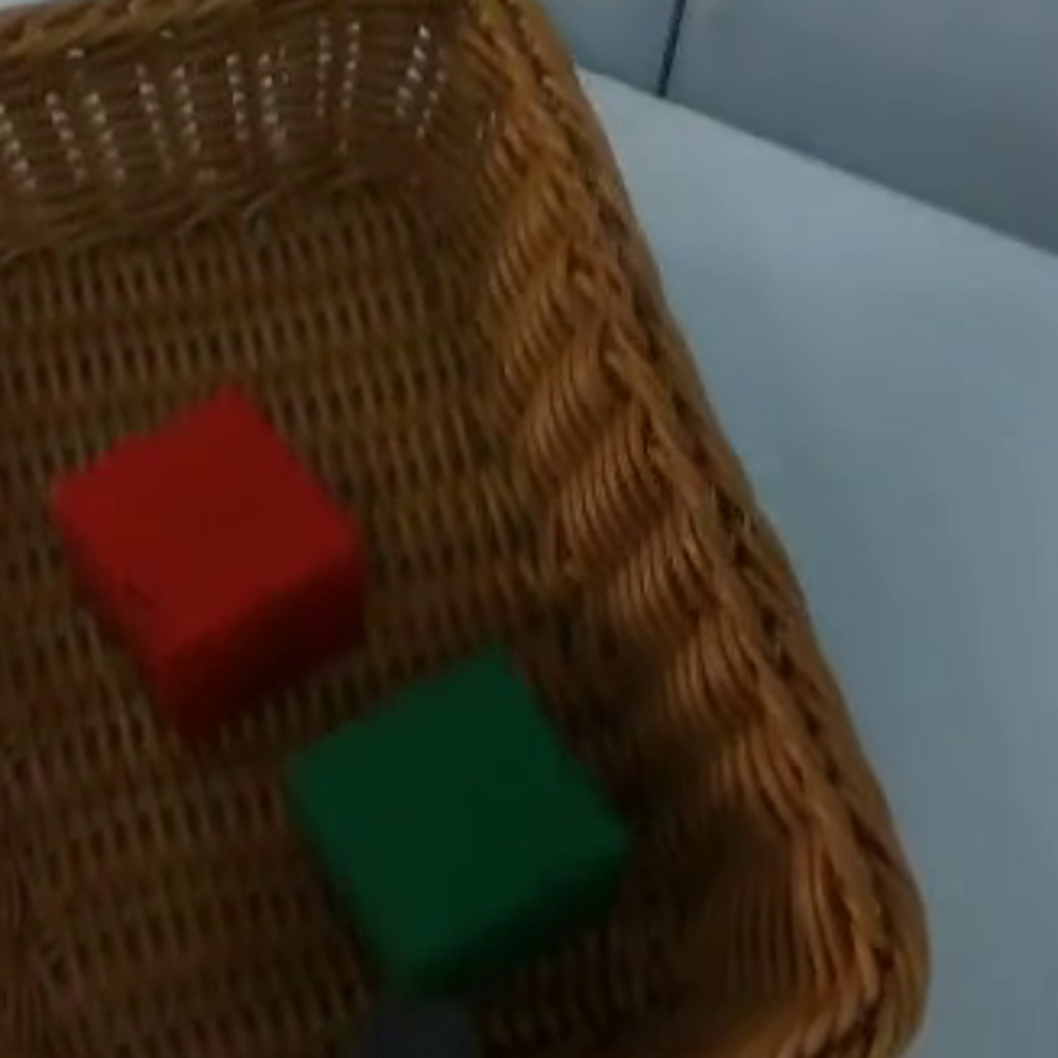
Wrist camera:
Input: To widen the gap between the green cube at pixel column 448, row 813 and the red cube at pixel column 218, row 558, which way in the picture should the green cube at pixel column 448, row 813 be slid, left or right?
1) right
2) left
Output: 1
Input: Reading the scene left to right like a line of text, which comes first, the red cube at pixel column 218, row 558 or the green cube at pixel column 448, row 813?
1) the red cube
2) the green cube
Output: 1
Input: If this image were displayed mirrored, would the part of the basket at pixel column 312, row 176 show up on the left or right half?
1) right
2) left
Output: 1
